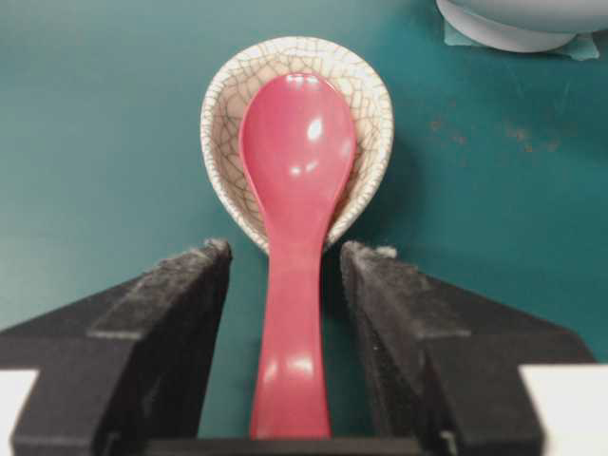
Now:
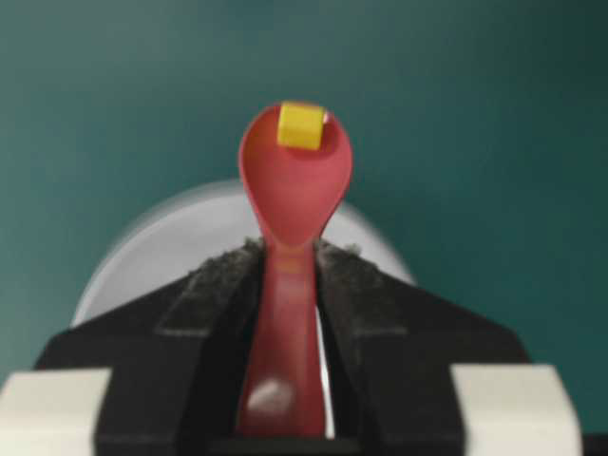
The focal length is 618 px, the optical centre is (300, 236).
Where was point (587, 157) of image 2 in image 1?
out of view
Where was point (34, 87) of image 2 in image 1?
out of view
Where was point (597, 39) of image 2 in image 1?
out of view
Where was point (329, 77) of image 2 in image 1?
out of view
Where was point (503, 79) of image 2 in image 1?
out of view
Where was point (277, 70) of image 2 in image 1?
out of view
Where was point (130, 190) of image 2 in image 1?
out of view
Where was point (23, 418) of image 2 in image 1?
on the gripper
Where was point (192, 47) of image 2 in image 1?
out of view
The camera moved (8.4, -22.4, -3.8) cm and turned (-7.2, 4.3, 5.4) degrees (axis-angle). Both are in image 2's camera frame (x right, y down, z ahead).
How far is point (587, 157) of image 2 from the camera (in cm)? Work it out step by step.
Same point in image 1: out of view, so can't triangulate
Estimated depth ≈ 39.1 cm
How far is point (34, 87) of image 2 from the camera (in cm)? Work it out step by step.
Same point in image 1: out of view, so can't triangulate
Estimated depth ≈ 37.9 cm
